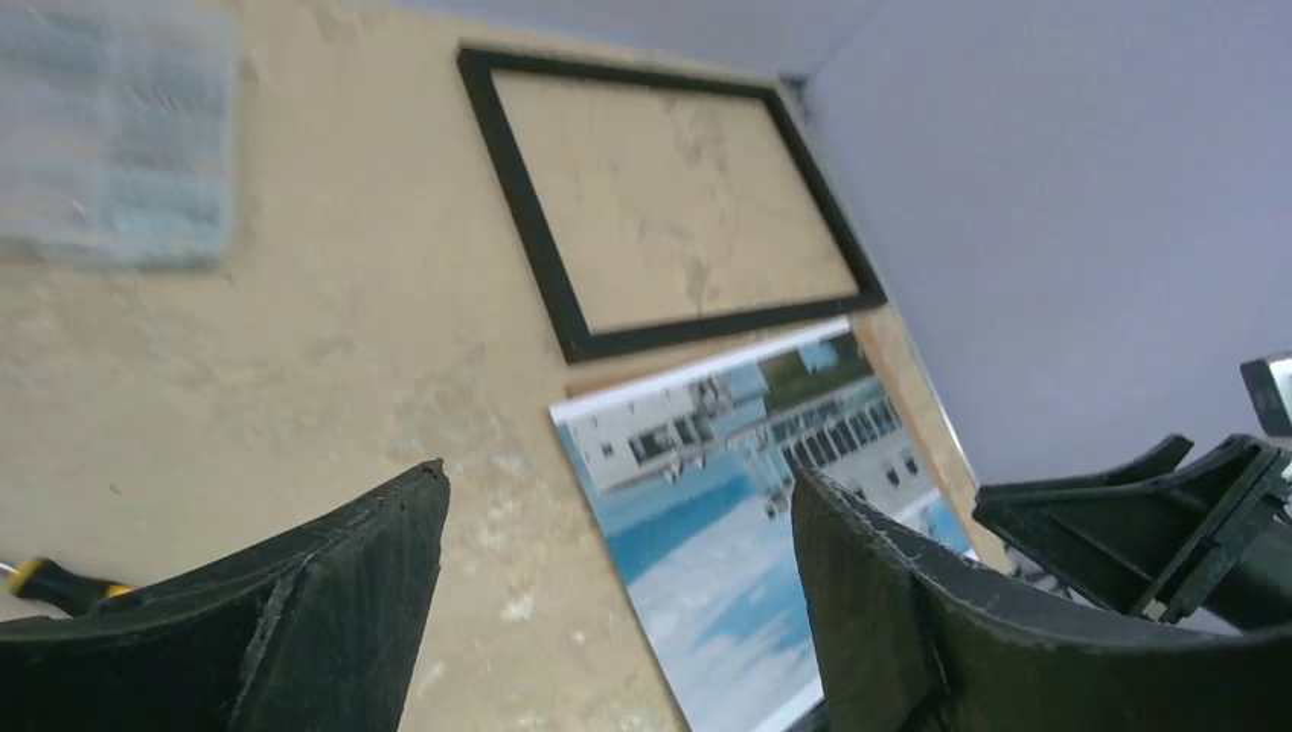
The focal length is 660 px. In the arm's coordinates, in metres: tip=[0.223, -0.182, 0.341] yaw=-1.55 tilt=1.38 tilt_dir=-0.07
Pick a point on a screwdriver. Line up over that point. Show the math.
Screwdriver: pixel (38, 580)
Going straight down, the gripper lands at: (391, 644)
Error right in the image ≈ -0.172 m
Error up in the image ≈ 0.016 m
Image right, in the arm's axes = (cos(yaw), sin(yaw)) = (cos(-1.55), sin(-1.55)) = (0.021, -1.000)
Image up, in the arm's axes = (-sin(yaw), cos(yaw)) = (1.000, 0.021)
Move = error right × image right + error up × image up = -0.172 × (0.021, -1.000) + 0.016 × (1.000, 0.021) = (0.012, 0.172) m
Goal = tip + move = (0.223, -0.182) + (0.012, 0.172) = (0.235, -0.010) m
Distance to move = √(0.012² + 0.172²) = 0.172 m
Lined up to begin with (within 0.02 m)? 0.172 ≥ 0.02, so no
